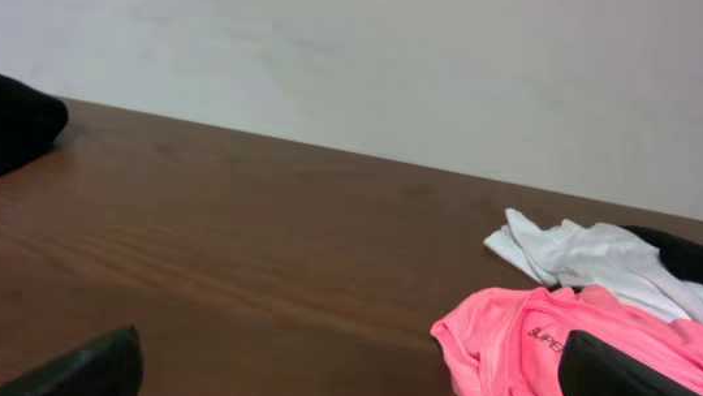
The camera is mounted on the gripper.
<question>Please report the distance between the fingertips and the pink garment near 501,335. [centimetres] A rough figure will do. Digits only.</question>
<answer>23</answer>
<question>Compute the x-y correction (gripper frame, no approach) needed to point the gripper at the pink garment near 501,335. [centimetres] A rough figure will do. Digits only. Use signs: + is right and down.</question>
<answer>+10, +13</answer>
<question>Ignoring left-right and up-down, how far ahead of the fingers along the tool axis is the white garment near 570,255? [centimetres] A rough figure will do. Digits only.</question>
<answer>29</answer>
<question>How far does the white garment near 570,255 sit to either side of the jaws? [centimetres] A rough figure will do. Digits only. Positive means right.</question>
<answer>+22</answer>
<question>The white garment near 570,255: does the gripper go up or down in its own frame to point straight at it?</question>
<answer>down</answer>
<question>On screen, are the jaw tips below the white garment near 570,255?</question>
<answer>yes</answer>
